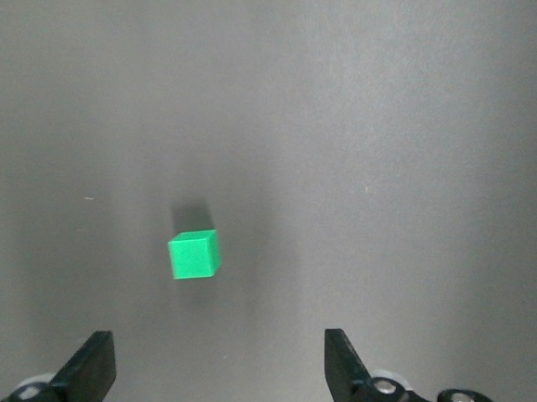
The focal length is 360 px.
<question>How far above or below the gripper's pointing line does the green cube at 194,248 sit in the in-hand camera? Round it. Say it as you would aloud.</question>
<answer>two centimetres up</answer>
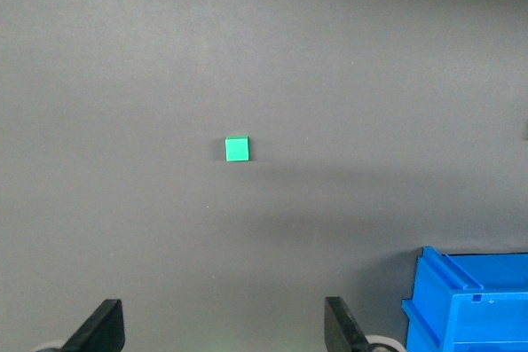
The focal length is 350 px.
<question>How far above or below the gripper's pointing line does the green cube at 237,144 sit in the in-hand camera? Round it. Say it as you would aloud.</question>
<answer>ten centimetres up</answer>
